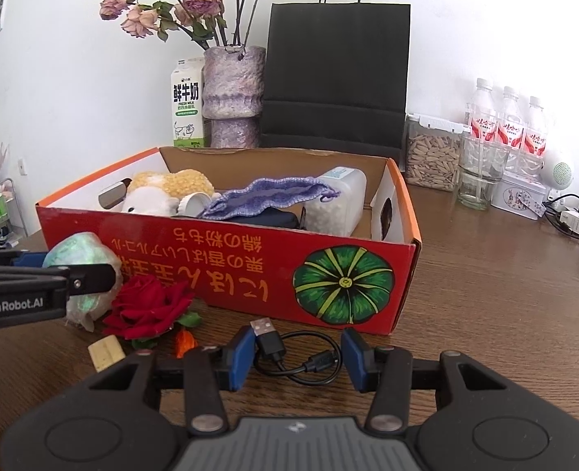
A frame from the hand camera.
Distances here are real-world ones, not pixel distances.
point-to-point distance point (216, 18)–point (374, 103): 32cm
point (374, 103) distance from lens: 46cm
Euclidean point (226, 214)–point (240, 204): 1cm
point (226, 214) camera depth: 21cm
